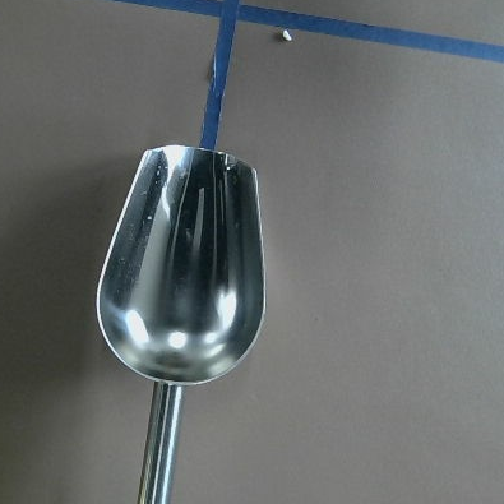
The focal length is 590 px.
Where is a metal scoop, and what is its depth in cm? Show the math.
Position in the image: (181, 285)
Edges: (111, 348), (249, 348)
Size in pixels = 249 − 111 = 138 px
Physical size ≈ 8.0 cm
Depth = focal length × physical size ÷ size in pixels = 590 × 8.0 ÷ 138 = 34.2 cm
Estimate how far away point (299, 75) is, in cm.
38.3
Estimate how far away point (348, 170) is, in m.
0.385
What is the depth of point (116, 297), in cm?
34.8
